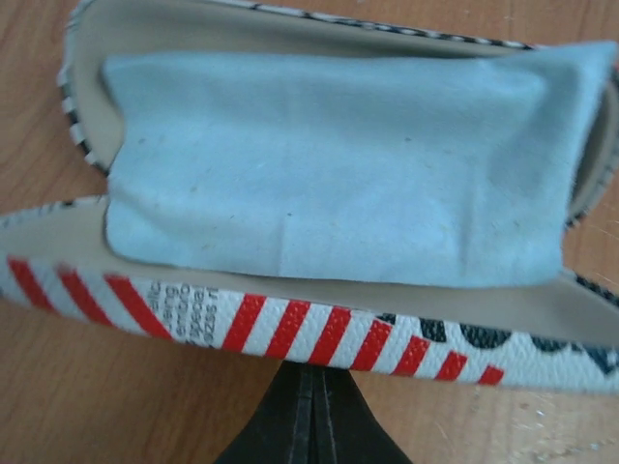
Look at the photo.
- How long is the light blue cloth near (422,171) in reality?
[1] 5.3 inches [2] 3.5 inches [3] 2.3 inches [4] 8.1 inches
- 1
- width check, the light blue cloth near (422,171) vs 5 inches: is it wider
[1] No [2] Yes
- 1
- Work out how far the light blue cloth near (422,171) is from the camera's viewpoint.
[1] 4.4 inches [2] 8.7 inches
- 1
